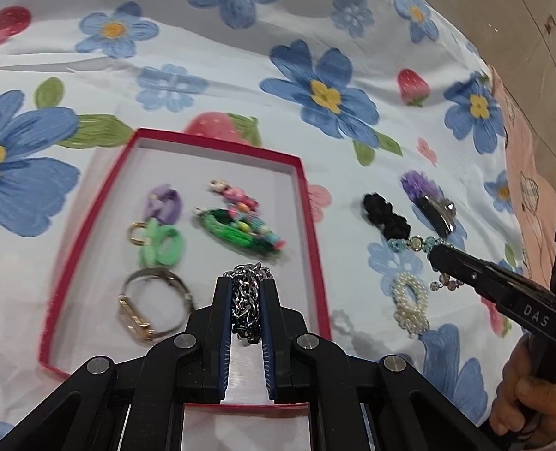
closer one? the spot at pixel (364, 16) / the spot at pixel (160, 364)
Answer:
spot at pixel (160, 364)
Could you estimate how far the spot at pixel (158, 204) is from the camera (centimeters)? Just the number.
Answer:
26.7
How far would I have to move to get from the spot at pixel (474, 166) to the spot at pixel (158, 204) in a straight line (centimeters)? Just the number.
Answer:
81.4
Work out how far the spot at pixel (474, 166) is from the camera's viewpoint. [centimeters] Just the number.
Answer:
67.0
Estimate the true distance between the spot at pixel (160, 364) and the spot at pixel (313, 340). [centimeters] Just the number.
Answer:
4.6
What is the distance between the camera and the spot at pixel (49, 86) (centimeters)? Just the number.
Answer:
28.0
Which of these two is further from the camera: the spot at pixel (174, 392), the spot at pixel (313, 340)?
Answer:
spot at pixel (313, 340)
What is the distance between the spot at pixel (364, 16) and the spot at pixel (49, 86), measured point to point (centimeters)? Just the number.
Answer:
64.1
